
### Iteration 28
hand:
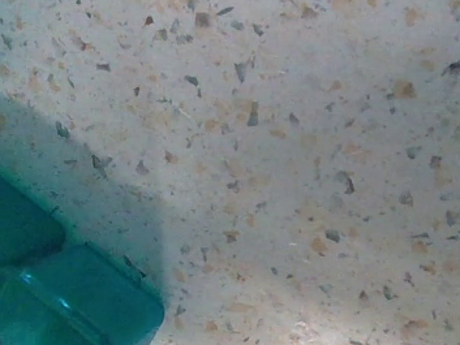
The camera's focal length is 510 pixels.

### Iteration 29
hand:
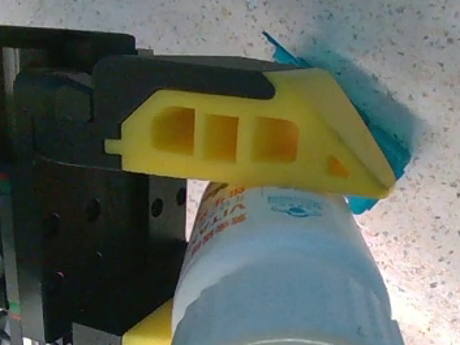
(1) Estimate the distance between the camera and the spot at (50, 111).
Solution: 12.2 centimeters
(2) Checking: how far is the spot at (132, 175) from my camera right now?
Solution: 15.9 centimeters
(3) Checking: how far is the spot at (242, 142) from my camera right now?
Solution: 11.6 centimeters
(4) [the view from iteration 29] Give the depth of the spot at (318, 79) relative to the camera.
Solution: 12.7 centimeters
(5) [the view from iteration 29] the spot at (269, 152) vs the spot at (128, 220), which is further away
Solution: The spot at (128, 220)
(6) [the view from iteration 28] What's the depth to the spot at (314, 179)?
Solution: 9.6 centimeters
